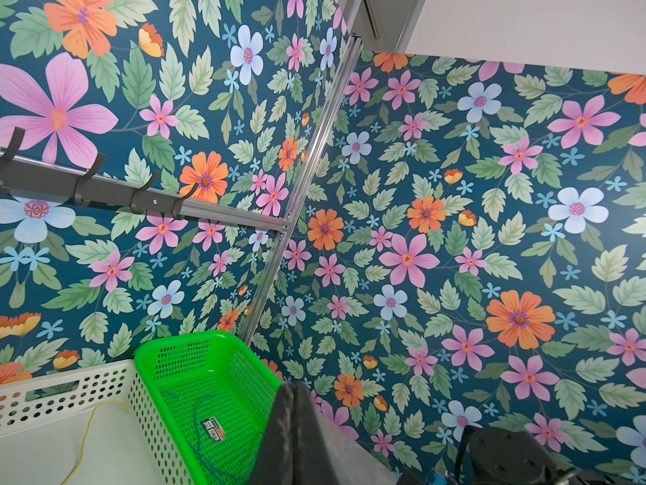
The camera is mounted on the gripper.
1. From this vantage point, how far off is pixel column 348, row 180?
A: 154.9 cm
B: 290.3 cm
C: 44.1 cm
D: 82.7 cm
D
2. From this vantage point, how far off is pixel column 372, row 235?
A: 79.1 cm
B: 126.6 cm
A
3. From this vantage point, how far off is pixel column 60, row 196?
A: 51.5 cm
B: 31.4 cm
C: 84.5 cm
B
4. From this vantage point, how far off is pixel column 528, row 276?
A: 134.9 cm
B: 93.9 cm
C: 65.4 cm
C
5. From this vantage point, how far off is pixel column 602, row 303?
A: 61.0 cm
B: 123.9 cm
A
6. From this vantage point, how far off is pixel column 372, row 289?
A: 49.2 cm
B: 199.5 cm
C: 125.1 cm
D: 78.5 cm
D
